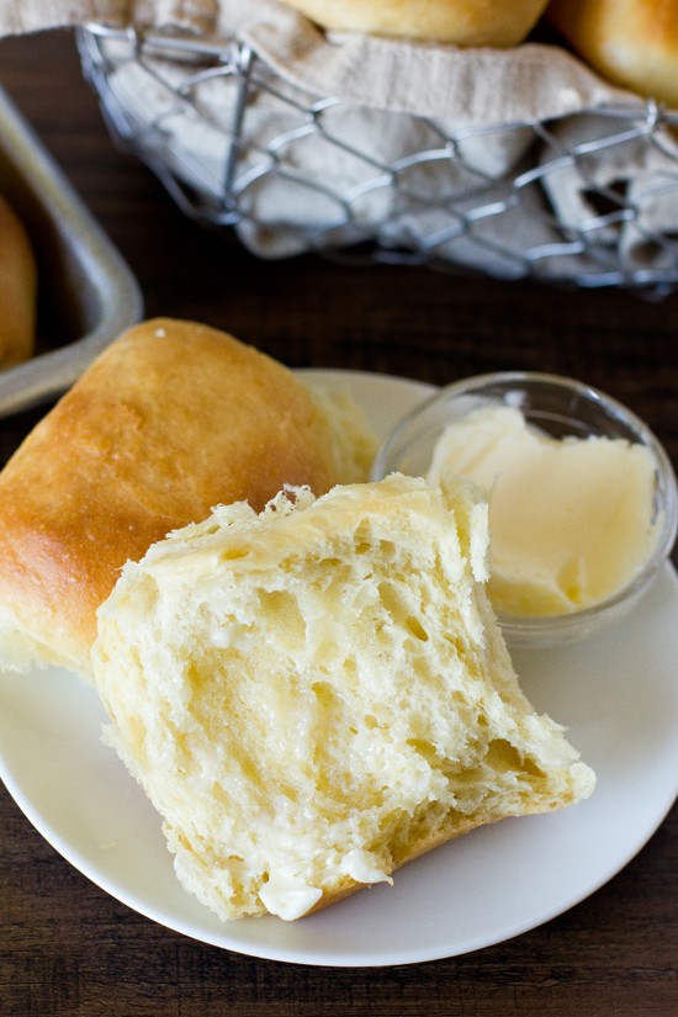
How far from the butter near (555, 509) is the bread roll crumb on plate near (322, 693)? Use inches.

Approximately 3 in.

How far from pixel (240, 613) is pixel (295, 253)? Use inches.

Approximately 6 in.

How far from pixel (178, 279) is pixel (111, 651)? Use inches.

Approximately 6 in.

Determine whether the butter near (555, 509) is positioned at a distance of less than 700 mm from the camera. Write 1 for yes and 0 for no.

1

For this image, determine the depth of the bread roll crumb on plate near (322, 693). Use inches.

It's 9 in away.

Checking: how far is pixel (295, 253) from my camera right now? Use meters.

Approximately 0.36 m.

